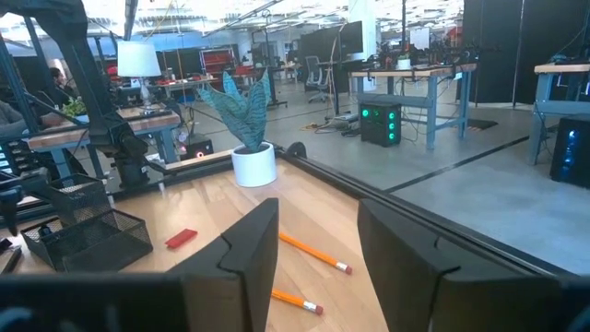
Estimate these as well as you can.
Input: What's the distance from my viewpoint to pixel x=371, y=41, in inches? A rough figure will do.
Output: Looks like 174 inches.
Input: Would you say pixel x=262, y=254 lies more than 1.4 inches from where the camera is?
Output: Yes.
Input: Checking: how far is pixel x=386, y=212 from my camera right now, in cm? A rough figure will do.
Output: The depth is 9 centimetres.
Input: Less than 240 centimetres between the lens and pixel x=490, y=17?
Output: No.
